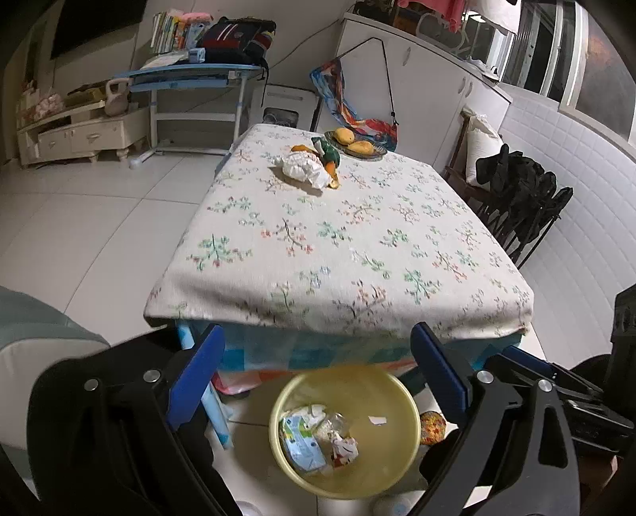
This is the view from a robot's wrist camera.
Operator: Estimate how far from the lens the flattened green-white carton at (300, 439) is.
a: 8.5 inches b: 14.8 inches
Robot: b
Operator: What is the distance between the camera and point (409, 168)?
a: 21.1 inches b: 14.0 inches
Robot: a
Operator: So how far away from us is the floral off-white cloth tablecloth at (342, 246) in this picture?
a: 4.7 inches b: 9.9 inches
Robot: b
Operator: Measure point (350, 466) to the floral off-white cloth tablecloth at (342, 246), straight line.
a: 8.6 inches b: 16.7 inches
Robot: b
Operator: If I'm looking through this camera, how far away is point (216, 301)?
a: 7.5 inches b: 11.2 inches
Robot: a
